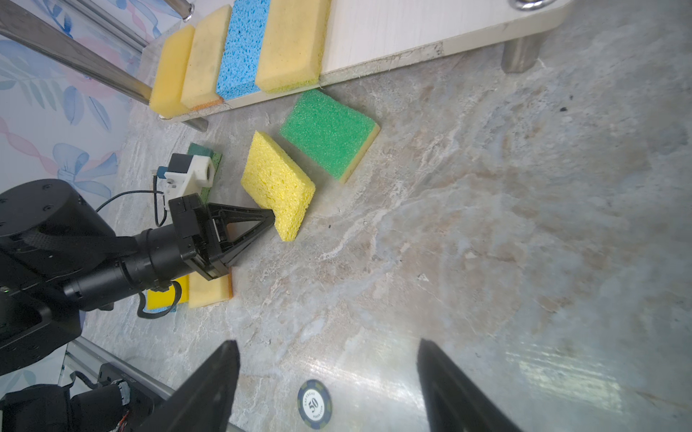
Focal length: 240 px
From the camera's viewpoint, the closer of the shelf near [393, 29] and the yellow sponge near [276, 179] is the shelf.
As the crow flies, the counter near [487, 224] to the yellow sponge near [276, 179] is 227 mm.
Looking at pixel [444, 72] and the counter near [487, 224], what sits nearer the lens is the counter near [487, 224].
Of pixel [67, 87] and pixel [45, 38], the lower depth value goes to pixel [45, 38].
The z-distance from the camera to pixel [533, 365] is 174 mm.
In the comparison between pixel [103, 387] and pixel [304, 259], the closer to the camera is pixel [304, 259].
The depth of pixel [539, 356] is 173 mm.
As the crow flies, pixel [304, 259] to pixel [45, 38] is 377 mm.
